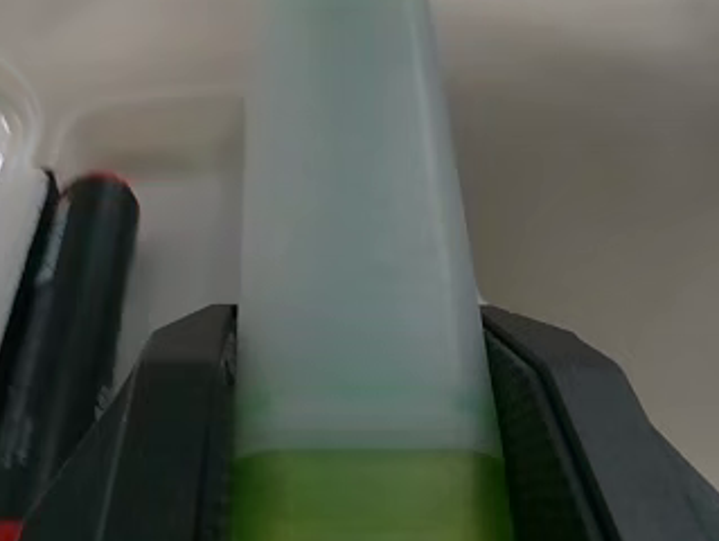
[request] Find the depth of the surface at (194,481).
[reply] Approx. 2.6 inches.
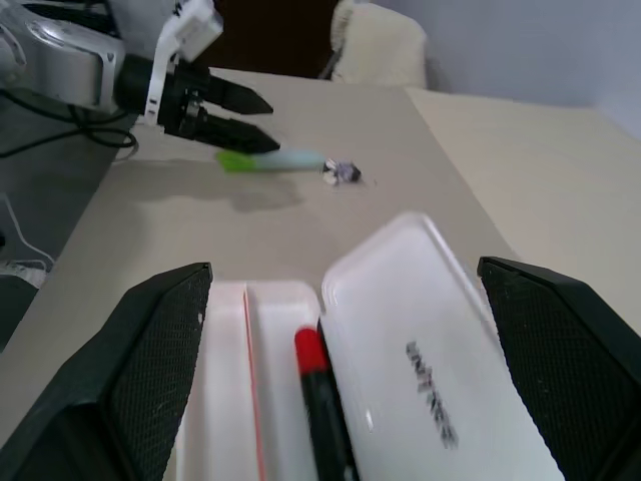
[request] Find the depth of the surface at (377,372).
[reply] Approx. 8.9 inches.
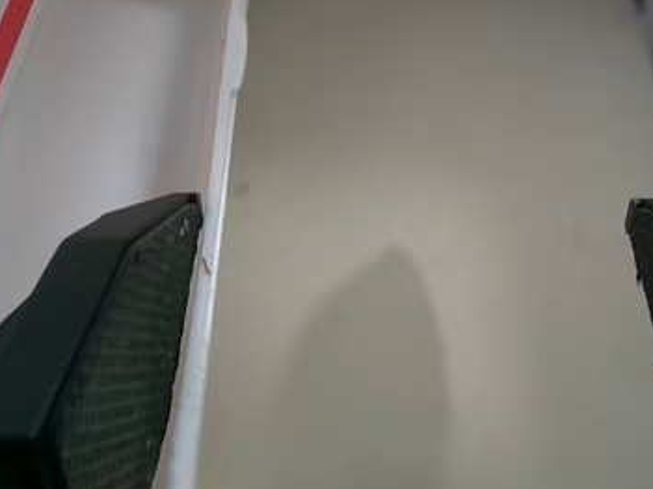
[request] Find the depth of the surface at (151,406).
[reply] Approx. 3.2 inches.
